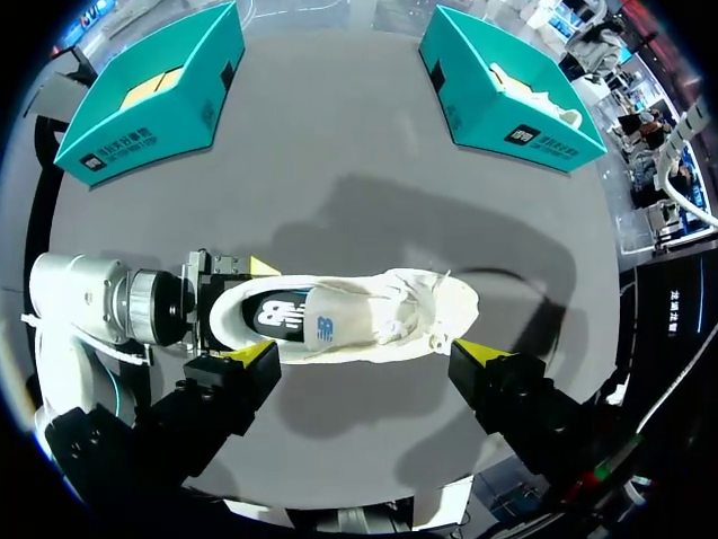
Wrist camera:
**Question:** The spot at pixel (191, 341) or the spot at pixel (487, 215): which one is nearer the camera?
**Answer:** It's the spot at pixel (191, 341).

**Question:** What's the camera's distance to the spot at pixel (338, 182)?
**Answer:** 0.307m from the camera.

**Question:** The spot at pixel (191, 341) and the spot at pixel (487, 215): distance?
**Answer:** That's roughly 0.436m.

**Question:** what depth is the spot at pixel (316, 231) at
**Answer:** Around 0.297m.

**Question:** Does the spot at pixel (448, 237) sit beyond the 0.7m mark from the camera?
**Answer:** No.

